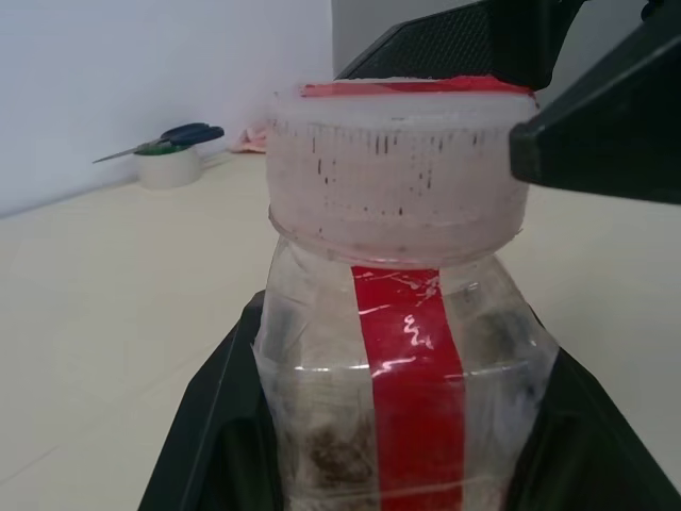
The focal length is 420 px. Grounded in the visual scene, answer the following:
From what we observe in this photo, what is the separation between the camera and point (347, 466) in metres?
0.060

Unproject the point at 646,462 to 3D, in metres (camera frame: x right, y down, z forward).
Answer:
(0.042, 0.028, 0.057)

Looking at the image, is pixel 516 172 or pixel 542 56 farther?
pixel 542 56

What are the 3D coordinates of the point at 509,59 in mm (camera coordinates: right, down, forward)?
(42, -50, 103)

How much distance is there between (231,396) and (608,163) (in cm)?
6.4

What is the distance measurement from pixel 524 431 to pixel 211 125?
2.346ft

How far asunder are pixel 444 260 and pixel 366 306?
0.013 meters

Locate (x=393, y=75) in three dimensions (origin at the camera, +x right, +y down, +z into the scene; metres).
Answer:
(0.012, -0.042, 0.095)

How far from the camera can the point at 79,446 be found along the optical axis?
21.8 cm

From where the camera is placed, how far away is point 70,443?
22.0cm

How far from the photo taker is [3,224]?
1.604ft

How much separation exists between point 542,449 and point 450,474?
0.046 ft

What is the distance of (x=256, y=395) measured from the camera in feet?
0.198

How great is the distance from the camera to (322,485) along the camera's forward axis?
0.202ft

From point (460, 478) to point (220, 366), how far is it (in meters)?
0.040

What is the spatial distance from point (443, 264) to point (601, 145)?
0.028 m

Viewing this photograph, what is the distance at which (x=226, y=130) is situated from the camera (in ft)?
2.330

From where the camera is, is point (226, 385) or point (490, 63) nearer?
point (226, 385)

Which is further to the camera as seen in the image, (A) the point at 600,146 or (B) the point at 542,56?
(B) the point at 542,56

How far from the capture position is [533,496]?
6.3cm

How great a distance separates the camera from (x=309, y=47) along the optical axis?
79.1 centimetres
